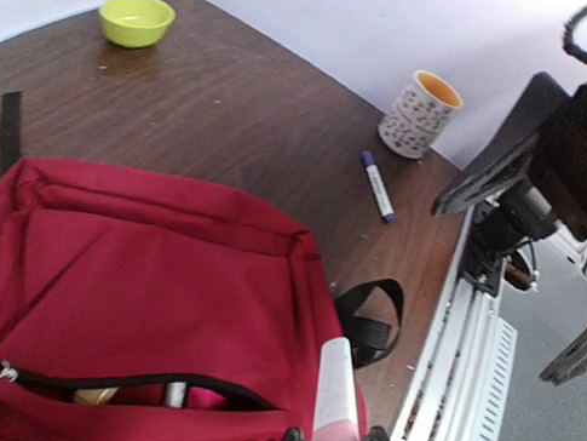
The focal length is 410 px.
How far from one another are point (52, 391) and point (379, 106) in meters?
0.69

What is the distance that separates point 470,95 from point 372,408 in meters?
0.57

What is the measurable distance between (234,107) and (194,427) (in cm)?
42.8

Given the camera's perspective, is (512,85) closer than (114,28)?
No

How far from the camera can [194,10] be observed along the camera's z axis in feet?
2.27

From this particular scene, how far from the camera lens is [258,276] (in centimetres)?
33.6

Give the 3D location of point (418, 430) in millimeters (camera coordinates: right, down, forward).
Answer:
(118, 204, 346)

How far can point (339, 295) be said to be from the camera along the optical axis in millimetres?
418

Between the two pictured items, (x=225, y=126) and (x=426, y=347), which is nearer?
(x=426, y=347)

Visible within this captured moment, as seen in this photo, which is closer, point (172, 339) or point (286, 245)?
point (172, 339)

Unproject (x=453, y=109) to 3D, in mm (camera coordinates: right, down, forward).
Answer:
(230, -164, 547)

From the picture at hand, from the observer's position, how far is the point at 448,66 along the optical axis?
2.145ft

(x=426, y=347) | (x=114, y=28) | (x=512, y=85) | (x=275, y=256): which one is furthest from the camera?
(x=512, y=85)

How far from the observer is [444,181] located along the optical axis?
637mm

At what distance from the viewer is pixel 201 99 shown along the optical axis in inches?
20.91

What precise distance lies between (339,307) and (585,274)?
1.934 feet

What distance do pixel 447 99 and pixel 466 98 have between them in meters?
0.11

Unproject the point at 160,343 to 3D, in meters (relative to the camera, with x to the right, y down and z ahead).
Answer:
(-0.092, 0.082, 0.260)

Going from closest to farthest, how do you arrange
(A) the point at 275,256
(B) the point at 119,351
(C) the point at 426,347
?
(B) the point at 119,351, (A) the point at 275,256, (C) the point at 426,347

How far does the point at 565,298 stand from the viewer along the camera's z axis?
57.3cm

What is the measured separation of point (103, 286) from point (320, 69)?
0.57m

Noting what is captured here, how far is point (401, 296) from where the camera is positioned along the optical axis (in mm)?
383

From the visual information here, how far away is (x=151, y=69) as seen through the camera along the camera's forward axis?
536 millimetres
